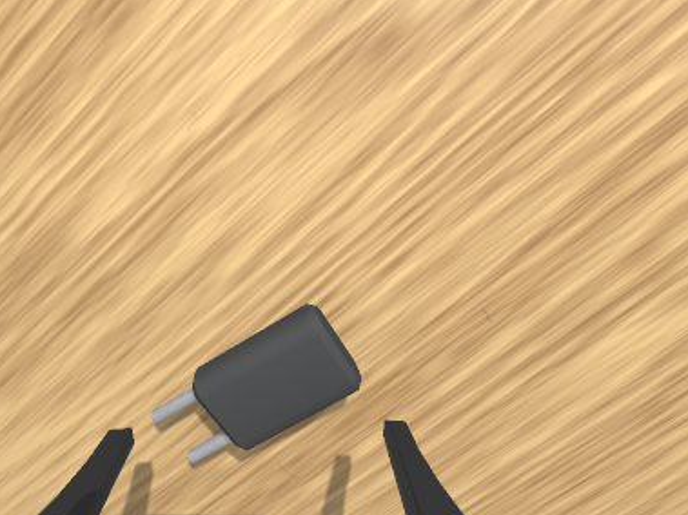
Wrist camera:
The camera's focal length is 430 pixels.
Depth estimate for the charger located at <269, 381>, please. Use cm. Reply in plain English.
Along the camera's viewing axis, the charger located at <269, 381> is 12.4 cm out.
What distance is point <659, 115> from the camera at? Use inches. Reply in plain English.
Point <659, 115> has a depth from the camera of 5.2 in.
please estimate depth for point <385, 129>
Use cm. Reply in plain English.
The camera is separated from point <385, 129> by 12.4 cm.
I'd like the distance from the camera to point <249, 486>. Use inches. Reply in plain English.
The distance between the lens and point <249, 486> is 6.0 in.
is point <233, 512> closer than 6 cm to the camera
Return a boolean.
False
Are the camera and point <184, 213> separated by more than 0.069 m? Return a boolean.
True
